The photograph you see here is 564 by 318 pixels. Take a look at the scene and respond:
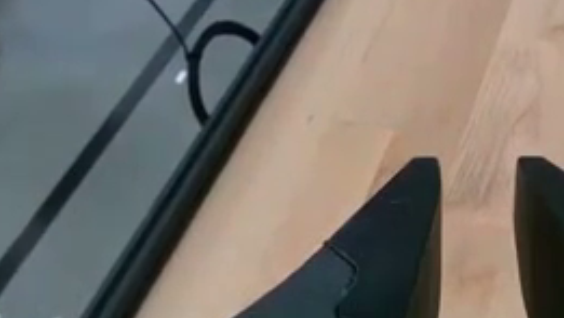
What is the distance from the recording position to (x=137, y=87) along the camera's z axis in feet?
7.08

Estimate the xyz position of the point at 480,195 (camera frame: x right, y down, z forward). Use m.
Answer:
(0.118, 0.022, 0.407)

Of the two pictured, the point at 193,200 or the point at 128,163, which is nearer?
the point at 193,200

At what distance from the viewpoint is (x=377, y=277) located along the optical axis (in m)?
0.07

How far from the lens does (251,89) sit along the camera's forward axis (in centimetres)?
52.6

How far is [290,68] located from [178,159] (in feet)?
4.56

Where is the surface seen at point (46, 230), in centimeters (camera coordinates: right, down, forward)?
(-57.9, 17.1, 193.0)

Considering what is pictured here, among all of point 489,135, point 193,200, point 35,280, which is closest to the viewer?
point 489,135

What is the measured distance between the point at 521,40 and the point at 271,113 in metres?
0.19

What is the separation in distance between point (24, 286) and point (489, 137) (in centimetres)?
161.1

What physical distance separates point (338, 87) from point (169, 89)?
1628 millimetres

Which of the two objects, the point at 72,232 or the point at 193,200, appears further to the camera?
the point at 72,232

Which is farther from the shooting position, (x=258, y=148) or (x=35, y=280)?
(x=35, y=280)

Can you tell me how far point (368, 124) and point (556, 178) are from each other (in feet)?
1.26

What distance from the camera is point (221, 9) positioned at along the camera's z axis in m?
2.25

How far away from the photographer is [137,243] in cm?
46.6

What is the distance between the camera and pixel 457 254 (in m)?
0.39

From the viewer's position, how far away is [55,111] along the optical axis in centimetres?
222.7

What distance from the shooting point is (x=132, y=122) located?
2064 mm

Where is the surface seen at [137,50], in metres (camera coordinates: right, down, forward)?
(-0.441, -0.342, 2.277)

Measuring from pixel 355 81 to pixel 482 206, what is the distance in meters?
0.15

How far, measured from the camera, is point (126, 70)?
2.23m

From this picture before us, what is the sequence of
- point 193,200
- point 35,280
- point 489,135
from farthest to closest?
1. point 35,280
2. point 193,200
3. point 489,135
